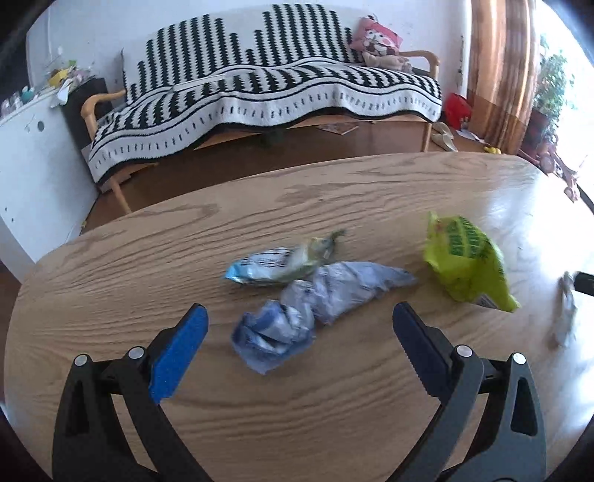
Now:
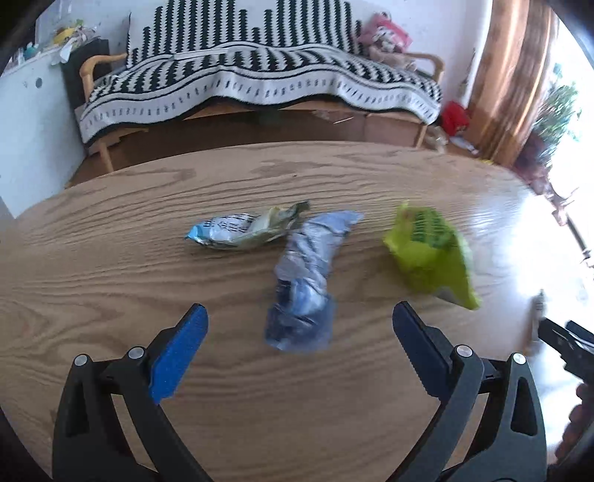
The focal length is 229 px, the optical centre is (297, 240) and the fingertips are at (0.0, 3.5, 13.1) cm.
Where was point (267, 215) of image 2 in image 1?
[304, 247]
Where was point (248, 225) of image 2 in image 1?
[286, 259]
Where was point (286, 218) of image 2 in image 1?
[323, 248]
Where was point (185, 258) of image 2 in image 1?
[223, 298]
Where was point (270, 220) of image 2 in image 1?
[308, 252]
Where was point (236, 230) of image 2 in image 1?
[275, 265]
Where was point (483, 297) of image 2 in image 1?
[517, 295]
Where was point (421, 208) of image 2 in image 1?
[451, 217]
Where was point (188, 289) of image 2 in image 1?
[228, 330]
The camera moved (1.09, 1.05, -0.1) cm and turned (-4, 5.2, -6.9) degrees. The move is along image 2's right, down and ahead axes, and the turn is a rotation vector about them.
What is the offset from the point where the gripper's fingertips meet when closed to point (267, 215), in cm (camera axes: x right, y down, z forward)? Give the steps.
In image 1: (304, 247)
Lens distortion: small
With the camera's turn undone = (304, 247) rotated by (4, -5.2, 6.9) degrees = (283, 231)
Parallax in x = 283 - 267 = 16 px
Pixels from centre = 283 - 297 = -14 px
Depth = (focal length * move right - pixels from centre * move ahead) / parallax = (229 * 1.09 - (-14) * (-0.1)) / 16 = (249.61 - 1.4) / 16 = 248.21 / 16 = 15.5 cm
Right of the camera = (x - centre x) * depth / focal length = (267 - 297) * 15.5 / 229 = -2.0 cm
Down from the camera = (y - centre y) * depth / focal length = (215 - 240) * 15.5 / 229 = -1.7 cm
Offset = (right, down, depth) - fingertips = (-2.0, -1.7, 15.5) - (0.0, 3.5, 13.1) = (-2.0, -5.2, 2.4) cm
Between the fingers? no
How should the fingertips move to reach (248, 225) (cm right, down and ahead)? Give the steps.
In image 1: (286, 259)
Lens distortion: small
With the camera's turn undone = (286, 259) rotated by (4, -5.2, 6.9) degrees = (264, 240)
Parallax in x = 264 - 248 = 16 px
Pixels from centre = 264 - 297 = -33 px
Depth = (focal length * move right - pixels from centre * move ahead) / parallax = (229 * 1.09 - (-33) * (-0.1)) / 16 = (249.61 - 3.3) / 16 = 246.31 / 16 = 15.4 cm
Right of the camera = (x - centre x) * depth / focal length = (248 - 297) * 15.4 / 229 = -3.3 cm
Down from the camera = (y - centre y) * depth / focal length = (225 - 240) * 15.4 / 229 = -1.0 cm
Offset = (right, down, depth) - fingertips = (-3.3, -1.0, 15.4) - (0.0, 3.5, 13.1) = (-3.3, -4.5, 2.3) cm
Between the fingers? no
